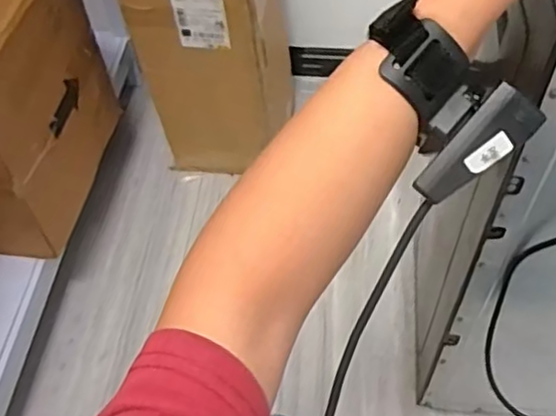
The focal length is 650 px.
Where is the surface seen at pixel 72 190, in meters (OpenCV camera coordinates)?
(-0.304, -0.029, 0.987)

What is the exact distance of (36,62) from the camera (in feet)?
2.76

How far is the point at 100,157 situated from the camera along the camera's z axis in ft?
3.57

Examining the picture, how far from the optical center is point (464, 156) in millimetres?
309

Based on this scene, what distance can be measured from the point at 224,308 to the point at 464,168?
13.3 cm

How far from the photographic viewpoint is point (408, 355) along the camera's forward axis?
1.01m

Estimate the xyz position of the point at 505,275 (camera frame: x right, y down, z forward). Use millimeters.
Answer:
(227, 66, 633)

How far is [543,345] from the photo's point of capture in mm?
786

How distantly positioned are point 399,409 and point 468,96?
0.76 metres

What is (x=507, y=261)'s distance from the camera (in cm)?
62.1

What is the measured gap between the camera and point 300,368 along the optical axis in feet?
3.39

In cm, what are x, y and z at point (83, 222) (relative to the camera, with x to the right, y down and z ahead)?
(-35.5, 2.4, 121.9)

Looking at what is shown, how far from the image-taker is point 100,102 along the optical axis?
106.7 centimetres

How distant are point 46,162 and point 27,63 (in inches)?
5.62

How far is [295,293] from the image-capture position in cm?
29.9

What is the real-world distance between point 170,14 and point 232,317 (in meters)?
0.76

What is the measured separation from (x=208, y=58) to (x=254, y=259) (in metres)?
0.78

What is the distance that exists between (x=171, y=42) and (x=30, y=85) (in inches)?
9.69
